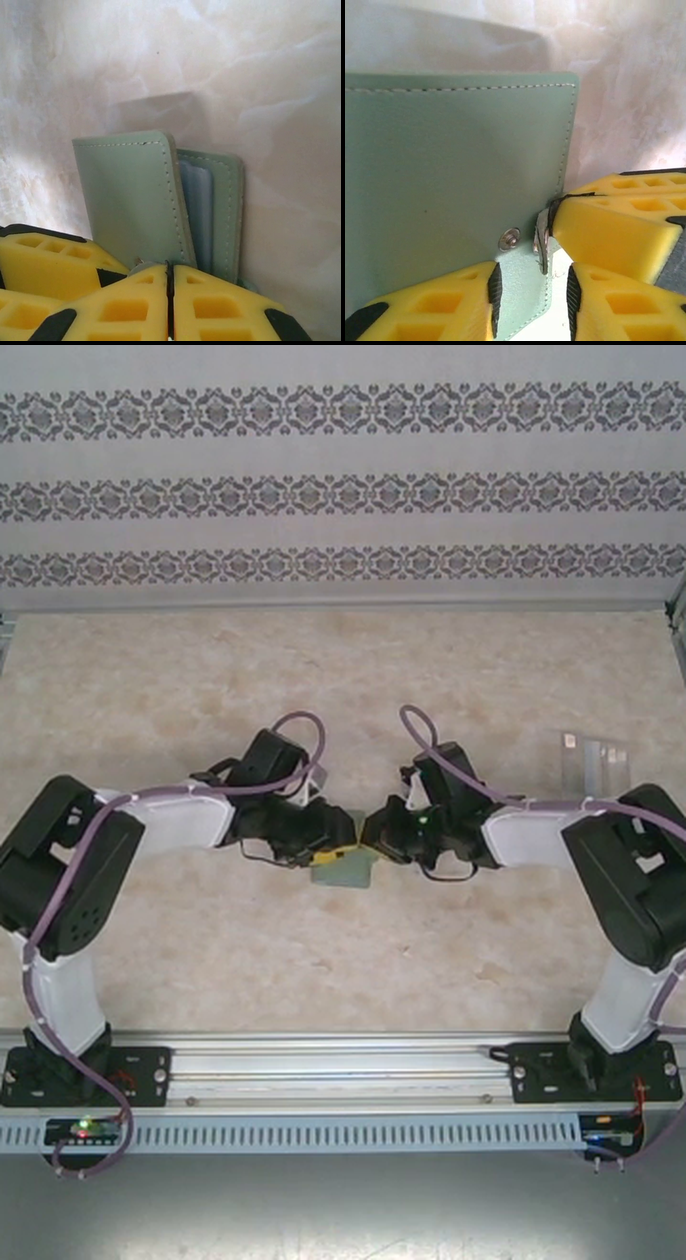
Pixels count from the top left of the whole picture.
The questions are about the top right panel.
Straight-line distance, gripper fingertips to the card holder located at <443, 177> in m? Reply in plain English. 0.047 meters in a straight line.
